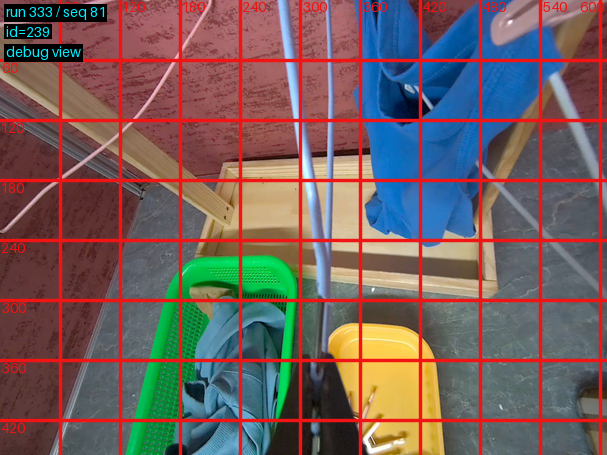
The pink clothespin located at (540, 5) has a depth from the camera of 0.101 metres.
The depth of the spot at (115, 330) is 0.683 metres.
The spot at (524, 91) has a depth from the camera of 0.128 metres.
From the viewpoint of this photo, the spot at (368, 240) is 0.545 metres away.
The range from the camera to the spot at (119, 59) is 0.467 metres.
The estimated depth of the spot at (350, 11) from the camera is 0.350 metres.
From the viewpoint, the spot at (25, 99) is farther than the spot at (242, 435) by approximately 0.198 metres.
